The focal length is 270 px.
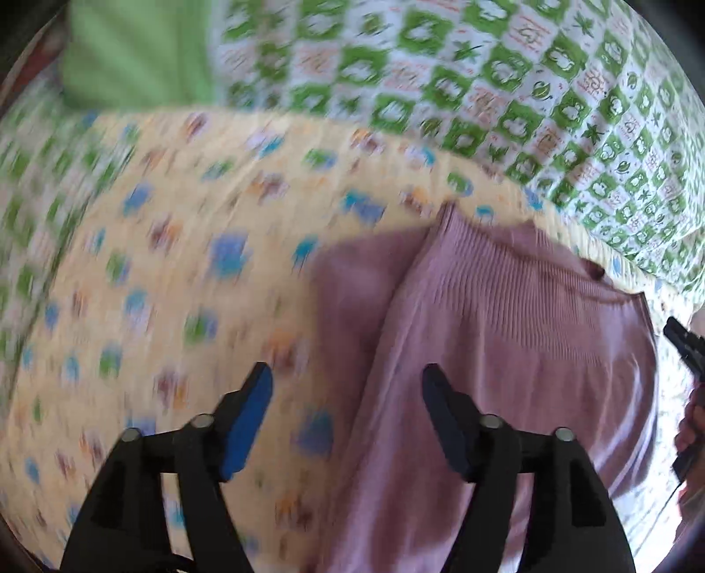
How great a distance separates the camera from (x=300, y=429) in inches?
6.68

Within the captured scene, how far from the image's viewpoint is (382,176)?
0.762 ft

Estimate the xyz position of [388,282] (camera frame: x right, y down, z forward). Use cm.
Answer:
(2.7, -0.9, 18.0)

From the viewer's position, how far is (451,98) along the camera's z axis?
0.208 m

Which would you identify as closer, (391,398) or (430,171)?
(391,398)

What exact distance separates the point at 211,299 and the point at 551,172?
395 mm

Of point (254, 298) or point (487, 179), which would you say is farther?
point (487, 179)

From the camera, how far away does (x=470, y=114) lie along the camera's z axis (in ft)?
0.714

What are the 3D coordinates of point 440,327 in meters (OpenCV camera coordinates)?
(0.062, 0.022, 0.176)

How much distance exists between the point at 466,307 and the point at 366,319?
7.2cm

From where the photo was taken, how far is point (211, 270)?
0.603 ft

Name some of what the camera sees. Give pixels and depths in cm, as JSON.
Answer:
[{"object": "mauve knitted sweater", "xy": [507, 353], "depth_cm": 17.7}, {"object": "green-and-white checked quilt", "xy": [507, 88], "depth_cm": 17.2}, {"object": "yellow bear-print quilt", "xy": [176, 287], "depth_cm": 17.6}]

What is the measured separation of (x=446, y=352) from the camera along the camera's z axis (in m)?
0.173

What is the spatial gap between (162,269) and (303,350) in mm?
129

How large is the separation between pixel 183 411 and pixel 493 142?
1.271ft

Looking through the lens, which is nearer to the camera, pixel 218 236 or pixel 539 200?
pixel 218 236

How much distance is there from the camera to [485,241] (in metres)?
0.204

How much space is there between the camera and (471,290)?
182mm
